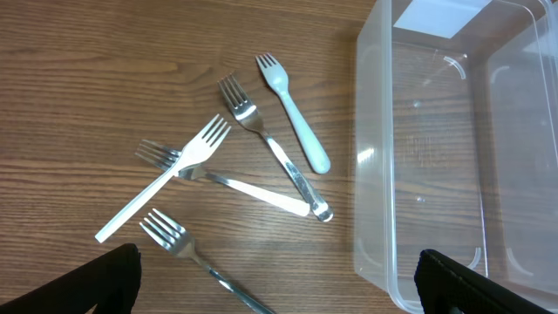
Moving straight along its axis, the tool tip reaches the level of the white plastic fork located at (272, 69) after two hundred seventy millimetres.
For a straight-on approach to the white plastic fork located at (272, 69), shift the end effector nine millimetres left and twenty millimetres up.
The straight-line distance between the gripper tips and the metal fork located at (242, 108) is two hundred forty-one millimetres.
